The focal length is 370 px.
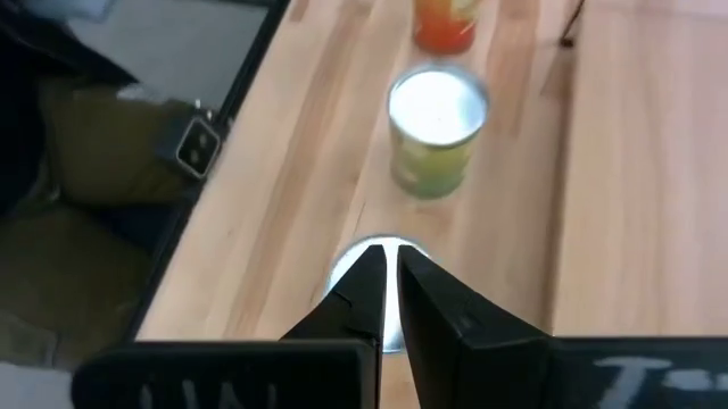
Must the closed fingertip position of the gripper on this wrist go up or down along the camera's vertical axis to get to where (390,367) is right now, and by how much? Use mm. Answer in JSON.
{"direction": "down", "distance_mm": 106}

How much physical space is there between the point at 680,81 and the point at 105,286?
720mm

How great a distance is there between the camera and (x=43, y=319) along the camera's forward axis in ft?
1.651

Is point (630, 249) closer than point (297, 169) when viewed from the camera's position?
Yes

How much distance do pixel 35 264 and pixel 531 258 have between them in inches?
26.02

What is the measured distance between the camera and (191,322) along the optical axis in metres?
0.304

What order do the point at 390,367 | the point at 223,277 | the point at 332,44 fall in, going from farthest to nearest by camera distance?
the point at 332,44 → the point at 223,277 → the point at 390,367

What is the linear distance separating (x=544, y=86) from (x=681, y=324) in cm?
22.6

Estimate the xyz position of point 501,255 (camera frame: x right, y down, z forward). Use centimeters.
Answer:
(11.3, 4.3, 30.0)

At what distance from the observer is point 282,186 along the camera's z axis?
1.117 feet

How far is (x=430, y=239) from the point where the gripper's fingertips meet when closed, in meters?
0.207

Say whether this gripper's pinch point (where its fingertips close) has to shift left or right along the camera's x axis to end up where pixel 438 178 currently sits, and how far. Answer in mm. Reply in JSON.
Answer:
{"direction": "right", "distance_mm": 49}

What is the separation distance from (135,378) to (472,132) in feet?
0.764

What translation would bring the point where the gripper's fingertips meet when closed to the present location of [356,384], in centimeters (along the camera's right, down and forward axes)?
(-1.1, -0.1, -7.3)

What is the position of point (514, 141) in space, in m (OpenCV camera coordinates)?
(0.139, -0.055, 0.335)

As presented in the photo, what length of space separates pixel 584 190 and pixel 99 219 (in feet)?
2.376

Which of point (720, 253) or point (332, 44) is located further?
point (332, 44)

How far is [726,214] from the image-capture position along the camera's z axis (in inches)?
9.95

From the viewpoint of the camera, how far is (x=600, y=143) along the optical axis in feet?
0.920

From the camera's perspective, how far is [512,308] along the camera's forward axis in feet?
0.935

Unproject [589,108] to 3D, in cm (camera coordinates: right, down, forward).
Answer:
(18.1, -7.5, 29.2)

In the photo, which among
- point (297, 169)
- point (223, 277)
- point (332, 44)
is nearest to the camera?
point (223, 277)

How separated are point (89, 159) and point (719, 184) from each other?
79.7 centimetres

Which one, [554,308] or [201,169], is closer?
[554,308]

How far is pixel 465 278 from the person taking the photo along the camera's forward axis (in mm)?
296

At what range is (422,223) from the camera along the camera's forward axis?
1.038ft

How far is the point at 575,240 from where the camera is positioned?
25.7cm
